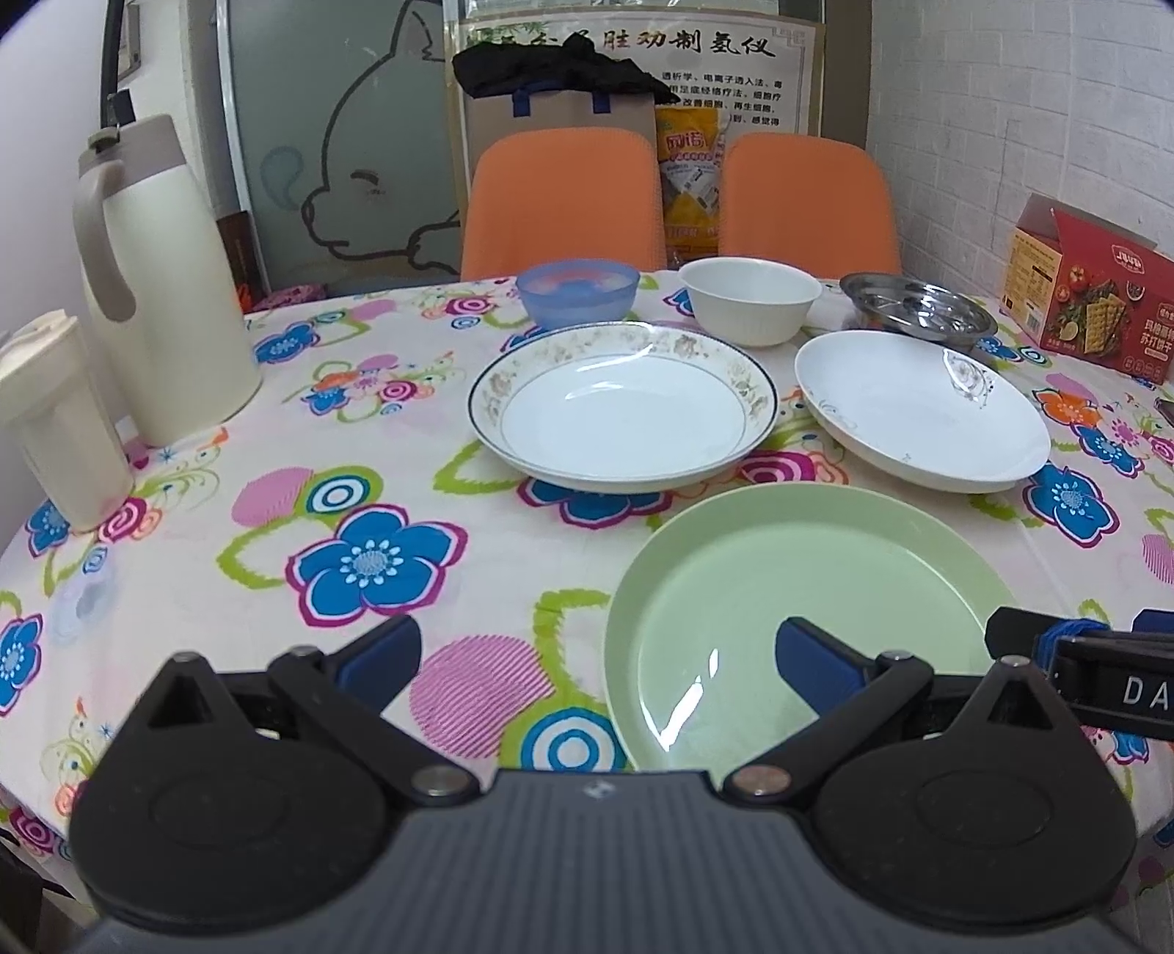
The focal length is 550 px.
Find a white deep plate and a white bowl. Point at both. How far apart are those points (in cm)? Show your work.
White deep plate: at (621, 405), depth ≈ 34.2 cm
White bowl: at (764, 312), depth ≈ 36.8 cm
Difference in the image plane ≈ 12.7 cm
Depth difference = 36.8 − 34.2 = 2.6 cm
Total distance = √(difference in the image plane² + depth difference²) = √(12.7² + 2.6²) = 13.0 cm
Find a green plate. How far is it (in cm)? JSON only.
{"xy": [874, 571], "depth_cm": 23.3}
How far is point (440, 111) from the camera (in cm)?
116.6
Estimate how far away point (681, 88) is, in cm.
111.4
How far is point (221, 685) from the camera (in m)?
0.072
